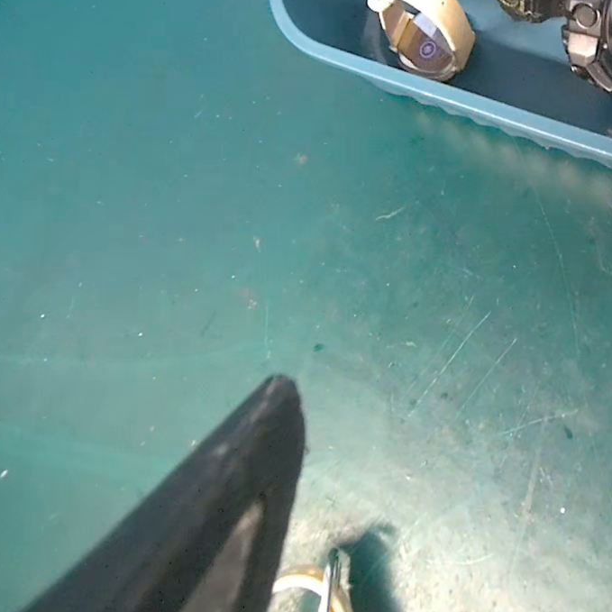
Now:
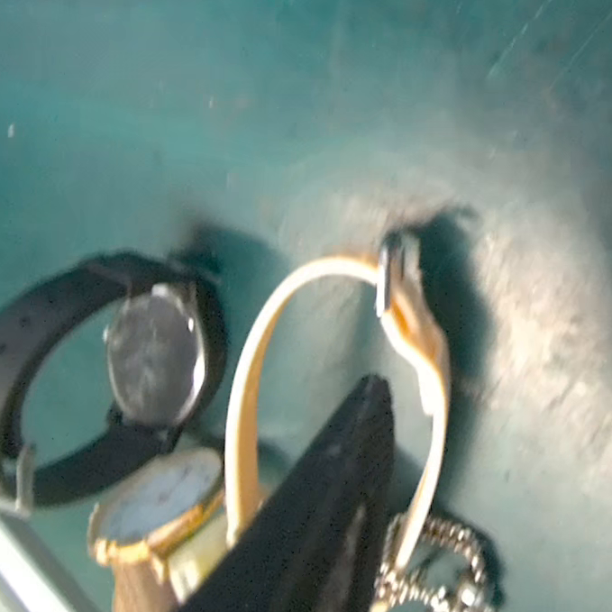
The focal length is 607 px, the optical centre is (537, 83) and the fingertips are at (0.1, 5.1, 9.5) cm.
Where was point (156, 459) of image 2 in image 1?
out of view
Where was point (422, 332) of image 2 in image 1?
out of view
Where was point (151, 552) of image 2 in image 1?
out of view
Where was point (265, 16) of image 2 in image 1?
[246, 369]
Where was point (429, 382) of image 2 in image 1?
out of view
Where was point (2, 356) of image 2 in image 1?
out of view
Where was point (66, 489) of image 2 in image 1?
out of view
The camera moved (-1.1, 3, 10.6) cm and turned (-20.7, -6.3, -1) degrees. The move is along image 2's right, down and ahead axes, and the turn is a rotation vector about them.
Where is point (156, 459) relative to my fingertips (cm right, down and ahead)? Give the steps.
Same point in image 1: out of view, so can't triangulate
Depth by eye: about 17.0 cm
Right of the camera: about -10.7 cm
Down from the camera: about 9.9 cm
Offset = (right, down, depth) - fingertips = (-10.7, 9.9, 17.0) - (0.1, 5.1, 9.5) = (-10.8, 4.8, 7.5) cm
Is that point where the fingertips would close? no
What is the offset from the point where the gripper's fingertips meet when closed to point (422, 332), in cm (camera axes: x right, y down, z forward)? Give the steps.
Same point in image 1: out of view, so can't triangulate
Depth by eye: about 14.5 cm
Right of the camera: about -2.8 cm
Down from the camera: about 5.6 cm
Offset = (right, down, depth) - fingertips = (-2.8, 5.6, 14.5) - (0.1, 5.1, 9.5) = (-2.9, 0.5, 5.0) cm
Is that point where the fingertips would close? no
